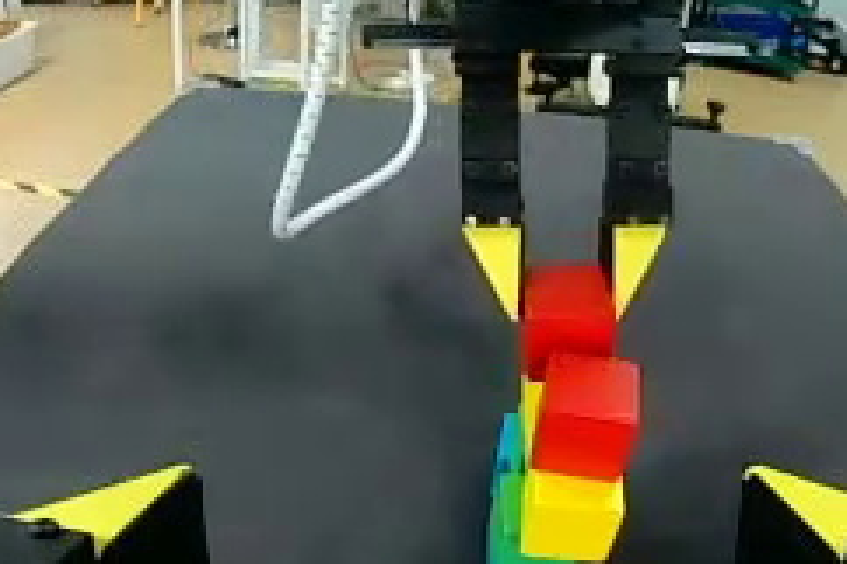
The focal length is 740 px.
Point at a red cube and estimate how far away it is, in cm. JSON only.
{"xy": [589, 411], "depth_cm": 22.1}
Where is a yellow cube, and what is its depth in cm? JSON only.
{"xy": [572, 516], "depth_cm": 22.5}
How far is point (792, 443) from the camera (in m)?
0.37
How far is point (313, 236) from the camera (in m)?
0.51
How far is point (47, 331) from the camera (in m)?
0.38
